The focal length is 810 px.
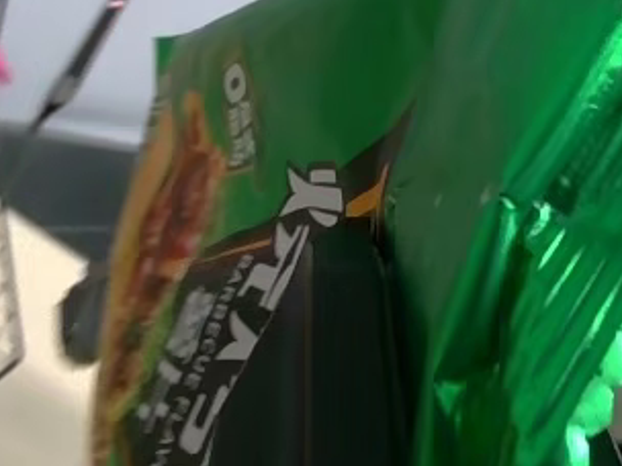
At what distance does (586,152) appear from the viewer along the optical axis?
63 millimetres

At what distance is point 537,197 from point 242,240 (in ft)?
0.24

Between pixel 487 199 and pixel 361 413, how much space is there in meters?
0.02

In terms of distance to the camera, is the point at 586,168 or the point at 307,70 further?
the point at 307,70

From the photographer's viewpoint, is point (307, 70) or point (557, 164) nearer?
point (557, 164)

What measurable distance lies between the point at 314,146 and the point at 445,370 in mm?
59

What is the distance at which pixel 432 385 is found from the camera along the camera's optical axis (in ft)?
0.22

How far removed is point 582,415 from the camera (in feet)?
0.20

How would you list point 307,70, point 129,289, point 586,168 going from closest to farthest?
point 586,168 → point 307,70 → point 129,289

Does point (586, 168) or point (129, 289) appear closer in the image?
point (586, 168)

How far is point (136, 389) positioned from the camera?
15.3 centimetres

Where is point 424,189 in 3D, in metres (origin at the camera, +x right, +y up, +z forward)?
(0.011, 0.004, 0.080)

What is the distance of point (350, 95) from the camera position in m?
0.11

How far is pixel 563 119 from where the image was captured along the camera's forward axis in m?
0.06

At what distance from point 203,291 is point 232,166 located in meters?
0.02

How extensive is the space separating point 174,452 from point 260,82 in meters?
0.06

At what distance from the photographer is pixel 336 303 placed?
0.08m

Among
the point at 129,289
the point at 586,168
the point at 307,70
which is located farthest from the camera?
the point at 129,289

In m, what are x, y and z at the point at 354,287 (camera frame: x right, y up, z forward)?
(0.004, -0.005, 0.080)

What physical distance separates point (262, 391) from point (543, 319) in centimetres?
2.5

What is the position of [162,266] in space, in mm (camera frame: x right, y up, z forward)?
(-29, -7, 161)

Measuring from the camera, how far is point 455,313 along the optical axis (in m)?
0.07

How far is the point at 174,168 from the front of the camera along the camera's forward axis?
16.9 centimetres
